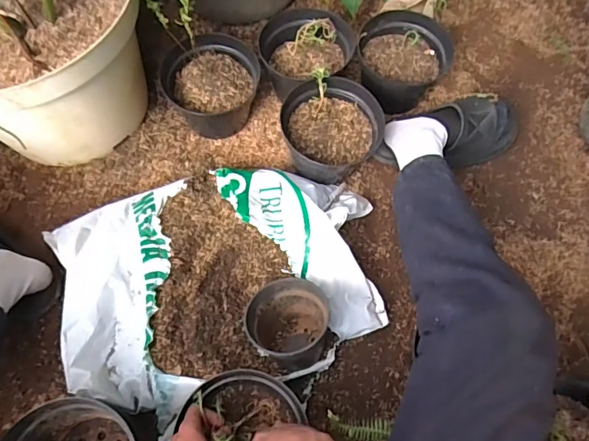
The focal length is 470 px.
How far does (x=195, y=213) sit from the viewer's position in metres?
0.784

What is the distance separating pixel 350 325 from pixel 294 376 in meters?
0.120

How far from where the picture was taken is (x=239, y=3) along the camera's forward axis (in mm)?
974

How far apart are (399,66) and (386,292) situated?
0.412 metres

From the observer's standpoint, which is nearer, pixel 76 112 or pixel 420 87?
pixel 76 112

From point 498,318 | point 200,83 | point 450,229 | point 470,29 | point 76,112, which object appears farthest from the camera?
point 470,29

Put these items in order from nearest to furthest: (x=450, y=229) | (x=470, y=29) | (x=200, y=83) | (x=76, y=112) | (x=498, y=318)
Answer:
1. (x=498, y=318)
2. (x=450, y=229)
3. (x=76, y=112)
4. (x=200, y=83)
5. (x=470, y=29)

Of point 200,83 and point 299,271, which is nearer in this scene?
point 299,271

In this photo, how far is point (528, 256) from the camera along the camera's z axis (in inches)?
32.53

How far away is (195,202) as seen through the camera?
0.795m

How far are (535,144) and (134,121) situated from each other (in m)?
0.787

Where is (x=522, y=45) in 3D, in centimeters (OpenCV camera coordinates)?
(49.4, -37.9, 100.7)

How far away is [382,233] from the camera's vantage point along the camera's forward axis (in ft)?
2.767

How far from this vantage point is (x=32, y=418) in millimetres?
574

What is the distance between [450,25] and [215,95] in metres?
0.567

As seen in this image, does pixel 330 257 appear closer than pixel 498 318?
No

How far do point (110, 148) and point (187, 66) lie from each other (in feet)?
0.694

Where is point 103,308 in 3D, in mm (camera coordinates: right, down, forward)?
(-290, 134, 708)

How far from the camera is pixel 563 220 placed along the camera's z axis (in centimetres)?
85.4

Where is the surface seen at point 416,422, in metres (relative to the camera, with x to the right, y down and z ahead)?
(0.127, 0.210, 0.483)

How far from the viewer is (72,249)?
740 mm

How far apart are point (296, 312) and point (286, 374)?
0.319ft

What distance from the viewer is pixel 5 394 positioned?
0.730m
